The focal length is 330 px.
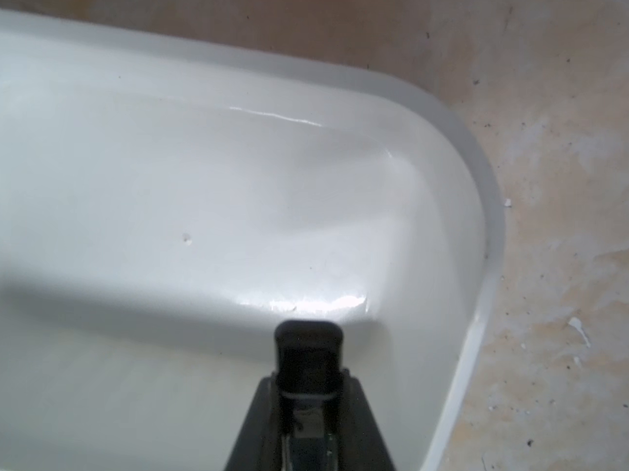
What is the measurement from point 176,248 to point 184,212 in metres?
0.019

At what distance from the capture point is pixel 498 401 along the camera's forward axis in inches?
7.87

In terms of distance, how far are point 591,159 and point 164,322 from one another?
22.7cm

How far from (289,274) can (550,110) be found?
0.140 meters

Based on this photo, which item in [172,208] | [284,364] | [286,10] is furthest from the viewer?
[172,208]

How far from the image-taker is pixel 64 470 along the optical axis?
0.138 m

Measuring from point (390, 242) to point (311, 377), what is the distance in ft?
0.332

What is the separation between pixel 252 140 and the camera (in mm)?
153

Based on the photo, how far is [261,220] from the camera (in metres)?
0.165

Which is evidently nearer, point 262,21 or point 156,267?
point 262,21

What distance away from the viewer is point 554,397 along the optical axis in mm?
198

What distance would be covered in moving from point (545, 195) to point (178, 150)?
0.581 ft

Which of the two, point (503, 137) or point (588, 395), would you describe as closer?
point (503, 137)

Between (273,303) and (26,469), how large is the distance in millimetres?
119

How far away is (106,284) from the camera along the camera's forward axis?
0.177m

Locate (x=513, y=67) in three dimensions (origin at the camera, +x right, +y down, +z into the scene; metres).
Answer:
(0.086, -0.069, 0.143)

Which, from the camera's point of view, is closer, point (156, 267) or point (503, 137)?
point (503, 137)

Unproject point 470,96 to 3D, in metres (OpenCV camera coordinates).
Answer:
(0.070, -0.058, 0.147)

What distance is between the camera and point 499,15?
136 millimetres

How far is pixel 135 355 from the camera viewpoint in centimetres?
18.1

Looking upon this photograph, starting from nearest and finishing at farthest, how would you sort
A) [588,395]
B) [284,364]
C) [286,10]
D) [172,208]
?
[284,364] < [286,10] < [172,208] < [588,395]

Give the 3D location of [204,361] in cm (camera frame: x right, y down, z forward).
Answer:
(-6.3, 6.6, 18.9)

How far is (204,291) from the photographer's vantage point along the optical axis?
178mm
